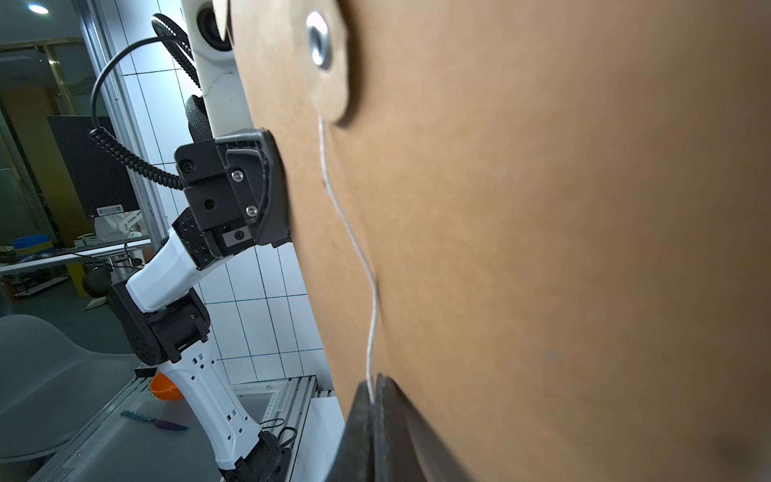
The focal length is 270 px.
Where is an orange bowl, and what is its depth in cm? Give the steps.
Position in the image: (164, 389)
Endpoints: (153, 378), (174, 399)
Size in pixels = √((174 − 153)² + (399 − 378)²) = 30 px
Actual size ≈ 8.4 cm
Distance from the camera = focal length × actual size / size in pixels = 270 × 8.4 / 30 = 75.6 cm
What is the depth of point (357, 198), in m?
0.072
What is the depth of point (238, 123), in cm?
18.7
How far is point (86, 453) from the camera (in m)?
0.637
